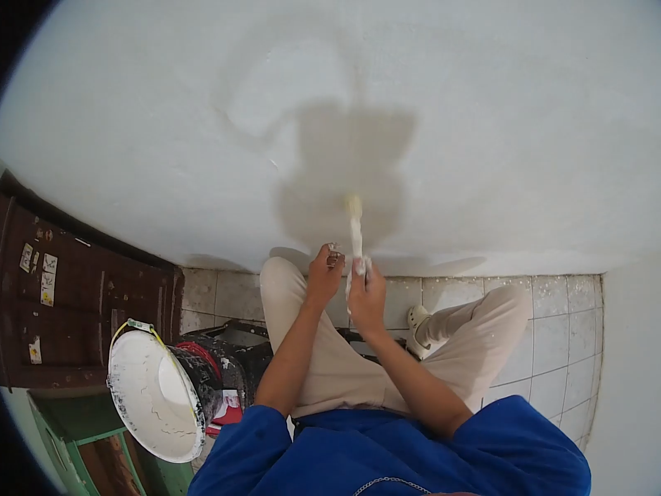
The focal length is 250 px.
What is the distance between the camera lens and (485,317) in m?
0.451

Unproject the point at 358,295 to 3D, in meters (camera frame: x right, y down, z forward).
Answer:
(0.040, 0.070, 0.369)

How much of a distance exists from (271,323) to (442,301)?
2.518 feet

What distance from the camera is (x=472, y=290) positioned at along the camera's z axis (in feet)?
3.300

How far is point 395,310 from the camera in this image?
1010 mm

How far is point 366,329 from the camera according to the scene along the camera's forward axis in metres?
0.372

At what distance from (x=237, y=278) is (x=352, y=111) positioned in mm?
1028

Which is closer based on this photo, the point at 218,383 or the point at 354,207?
the point at 354,207

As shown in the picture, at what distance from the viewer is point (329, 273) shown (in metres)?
0.511

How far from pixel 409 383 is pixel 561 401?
1.350 meters

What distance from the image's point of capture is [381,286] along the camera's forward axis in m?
0.377

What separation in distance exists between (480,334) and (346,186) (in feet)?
1.307

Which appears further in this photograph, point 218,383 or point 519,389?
point 519,389

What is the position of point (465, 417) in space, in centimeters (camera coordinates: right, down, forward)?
(19.8, 26.7, 28.7)

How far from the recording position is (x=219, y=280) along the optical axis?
1102 millimetres

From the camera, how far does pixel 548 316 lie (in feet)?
3.033

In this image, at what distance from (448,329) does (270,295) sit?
0.513 metres

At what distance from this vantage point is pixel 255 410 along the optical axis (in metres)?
0.327

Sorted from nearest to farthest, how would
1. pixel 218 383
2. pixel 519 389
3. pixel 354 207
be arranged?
1. pixel 354 207
2. pixel 218 383
3. pixel 519 389

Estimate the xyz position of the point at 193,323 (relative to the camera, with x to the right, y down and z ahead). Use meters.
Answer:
(-0.677, 0.360, 1.066)

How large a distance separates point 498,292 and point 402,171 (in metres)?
0.395

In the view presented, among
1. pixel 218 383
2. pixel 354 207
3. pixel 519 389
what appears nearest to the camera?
pixel 354 207

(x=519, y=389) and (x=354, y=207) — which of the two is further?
(x=519, y=389)
